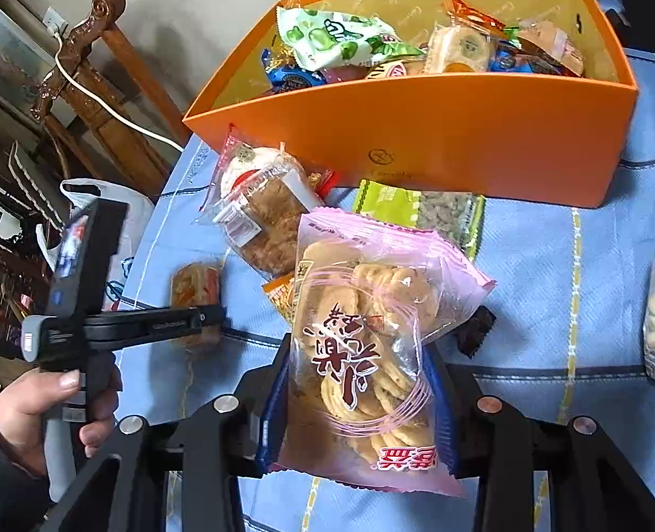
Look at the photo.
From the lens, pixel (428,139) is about 18.6 centimeters away.
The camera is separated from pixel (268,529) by 19.5 centimeters.
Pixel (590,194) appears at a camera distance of 16.7 centimeters.
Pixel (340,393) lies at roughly 9.8 centimeters from the camera.
